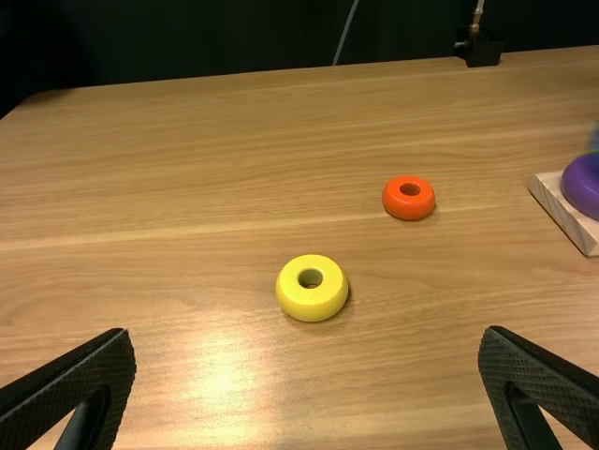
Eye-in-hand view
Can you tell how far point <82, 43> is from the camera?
around 553 mm

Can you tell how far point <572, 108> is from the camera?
around 428 mm

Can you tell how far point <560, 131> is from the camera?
around 391 mm

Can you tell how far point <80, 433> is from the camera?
around 64 mm

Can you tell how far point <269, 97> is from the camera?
around 497 mm

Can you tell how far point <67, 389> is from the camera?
around 63 mm

